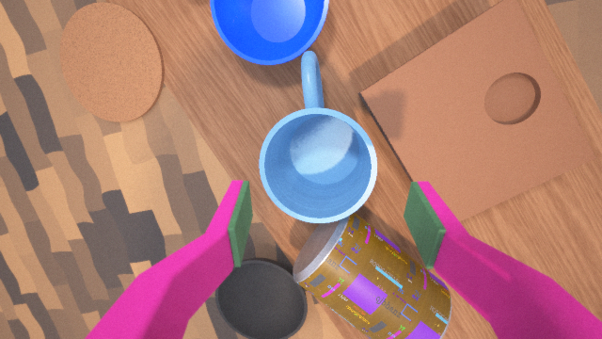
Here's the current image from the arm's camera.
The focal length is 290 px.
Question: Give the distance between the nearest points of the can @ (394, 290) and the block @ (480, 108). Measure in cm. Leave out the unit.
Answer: 3.6

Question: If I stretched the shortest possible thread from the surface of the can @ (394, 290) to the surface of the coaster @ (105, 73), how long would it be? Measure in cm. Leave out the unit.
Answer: 19.2

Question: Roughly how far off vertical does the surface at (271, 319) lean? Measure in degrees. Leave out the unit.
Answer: 44

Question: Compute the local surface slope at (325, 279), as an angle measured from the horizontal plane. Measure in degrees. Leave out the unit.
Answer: 5

